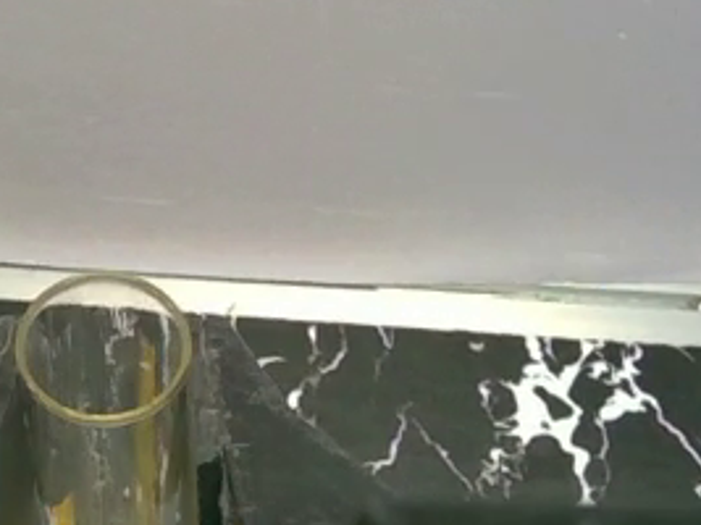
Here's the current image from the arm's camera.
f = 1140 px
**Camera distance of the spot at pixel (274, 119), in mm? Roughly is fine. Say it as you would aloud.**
four hundred thirty-five millimetres

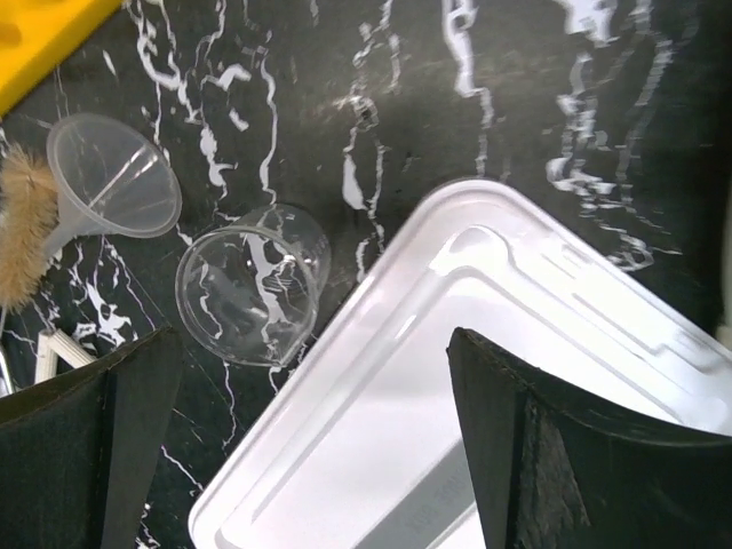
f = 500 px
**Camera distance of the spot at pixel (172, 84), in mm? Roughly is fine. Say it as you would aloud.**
two hundred thirty-seven millimetres

